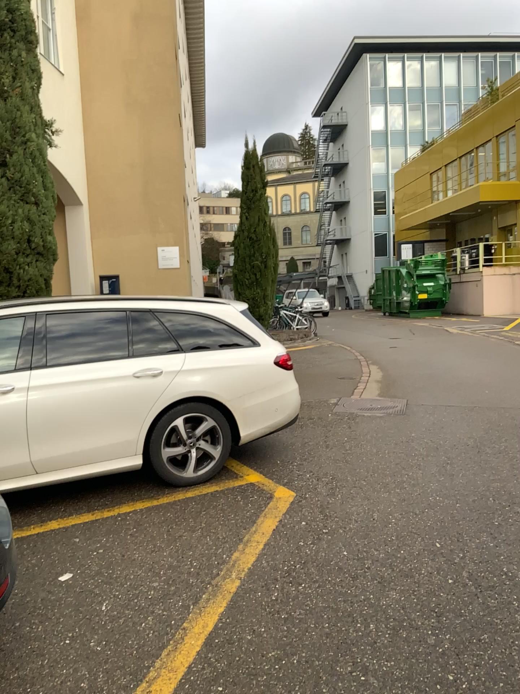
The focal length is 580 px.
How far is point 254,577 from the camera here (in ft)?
10.1

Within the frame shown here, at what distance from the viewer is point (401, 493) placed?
415cm

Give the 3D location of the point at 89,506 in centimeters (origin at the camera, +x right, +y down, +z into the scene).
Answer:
(-120, 118, 409)

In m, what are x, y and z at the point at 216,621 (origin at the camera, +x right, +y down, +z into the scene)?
(-0.20, 1.31, 2.69)

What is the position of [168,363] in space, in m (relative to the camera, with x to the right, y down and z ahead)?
(-0.71, 0.19, 4.52)

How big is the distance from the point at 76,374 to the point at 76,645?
198cm

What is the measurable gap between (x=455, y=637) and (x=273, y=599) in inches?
33.4

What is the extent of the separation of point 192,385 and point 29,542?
153 centimetres

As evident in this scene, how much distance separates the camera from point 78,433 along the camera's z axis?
4.08 m

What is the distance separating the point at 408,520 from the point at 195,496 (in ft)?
4.96

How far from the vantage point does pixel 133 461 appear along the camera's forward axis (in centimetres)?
426

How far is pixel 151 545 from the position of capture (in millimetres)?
3482

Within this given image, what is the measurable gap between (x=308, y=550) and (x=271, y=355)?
1.92 metres

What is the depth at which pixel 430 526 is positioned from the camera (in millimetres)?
3631

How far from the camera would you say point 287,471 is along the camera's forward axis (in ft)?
15.3

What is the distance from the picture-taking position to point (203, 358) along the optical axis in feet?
15.4

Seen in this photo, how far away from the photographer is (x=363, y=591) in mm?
2898

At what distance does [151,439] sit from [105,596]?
5.12 ft
